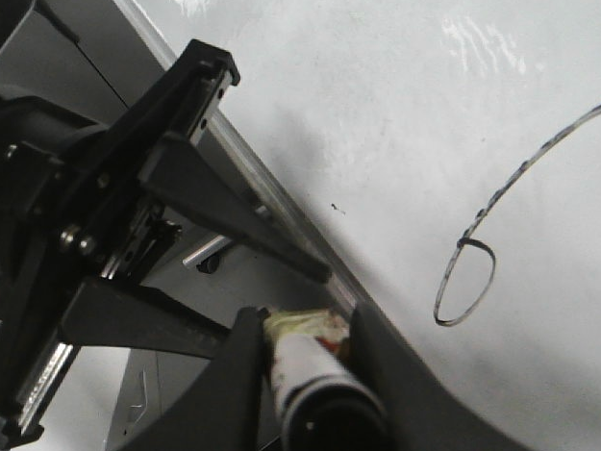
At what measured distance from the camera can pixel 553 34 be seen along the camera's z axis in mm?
170

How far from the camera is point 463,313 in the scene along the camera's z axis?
0.210 m

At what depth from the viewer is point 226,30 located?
0.355 meters

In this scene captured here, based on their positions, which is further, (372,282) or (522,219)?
(372,282)

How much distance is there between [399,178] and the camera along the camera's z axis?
23.1 centimetres

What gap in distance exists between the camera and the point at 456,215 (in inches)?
8.21

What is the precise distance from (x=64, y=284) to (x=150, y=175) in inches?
1.88

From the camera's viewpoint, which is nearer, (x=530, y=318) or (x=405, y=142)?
(x=530, y=318)

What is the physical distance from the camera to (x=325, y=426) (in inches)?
2.80

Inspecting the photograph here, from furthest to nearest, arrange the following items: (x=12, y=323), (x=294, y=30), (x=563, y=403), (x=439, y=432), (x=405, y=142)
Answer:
(x=294, y=30) > (x=405, y=142) > (x=563, y=403) > (x=12, y=323) > (x=439, y=432)

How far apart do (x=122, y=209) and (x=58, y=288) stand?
0.115ft

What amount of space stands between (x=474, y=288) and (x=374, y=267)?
57 millimetres

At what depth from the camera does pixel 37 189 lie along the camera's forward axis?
0.153m

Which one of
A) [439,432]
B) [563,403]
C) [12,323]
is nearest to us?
[439,432]

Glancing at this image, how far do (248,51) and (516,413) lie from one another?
0.274m

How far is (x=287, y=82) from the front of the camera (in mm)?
299

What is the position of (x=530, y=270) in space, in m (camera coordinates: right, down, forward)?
(0.090, 0.018, 0.185)

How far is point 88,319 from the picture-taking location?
0.546 feet

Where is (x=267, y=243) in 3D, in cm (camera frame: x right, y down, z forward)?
(-1.1, 0.6, 16.5)

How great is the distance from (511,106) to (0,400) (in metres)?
0.213

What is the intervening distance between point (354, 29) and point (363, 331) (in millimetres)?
196

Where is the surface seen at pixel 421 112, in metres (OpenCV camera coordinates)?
(0.056, -0.052, 0.217)

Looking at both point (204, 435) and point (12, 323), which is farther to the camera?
point (12, 323)
